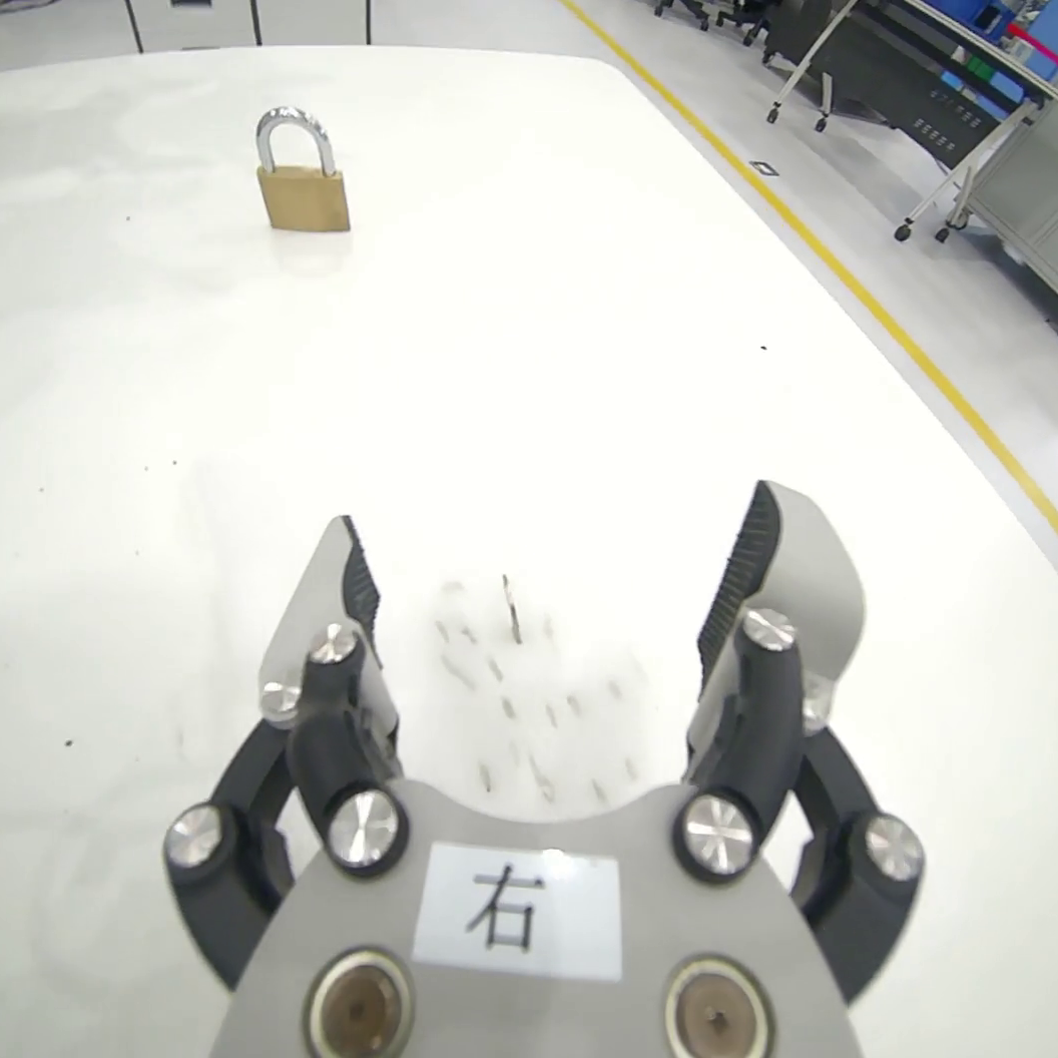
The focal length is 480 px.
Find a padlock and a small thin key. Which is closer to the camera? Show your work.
Padlock: pixel (303, 196), depth ≈ 26.5 cm
Small thin key: pixel (511, 606), depth ≈ 19.0 cm
Comparison: 19.0 < 26.5
Closer: small thin key
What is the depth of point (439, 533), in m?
0.200
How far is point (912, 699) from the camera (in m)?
0.201
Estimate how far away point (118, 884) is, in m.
0.128
